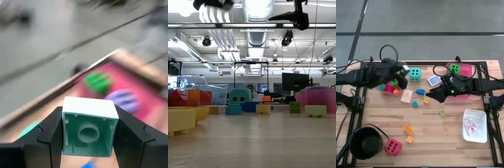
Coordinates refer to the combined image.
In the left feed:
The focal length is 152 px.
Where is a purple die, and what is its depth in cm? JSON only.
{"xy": [123, 99], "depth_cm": 47.6}
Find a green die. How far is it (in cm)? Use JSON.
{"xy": [97, 81], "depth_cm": 52.4}
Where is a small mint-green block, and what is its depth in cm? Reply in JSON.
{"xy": [88, 127], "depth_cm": 8.3}
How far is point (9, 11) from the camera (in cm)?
280.2
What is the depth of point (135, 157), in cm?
6.6
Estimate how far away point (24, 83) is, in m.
1.833
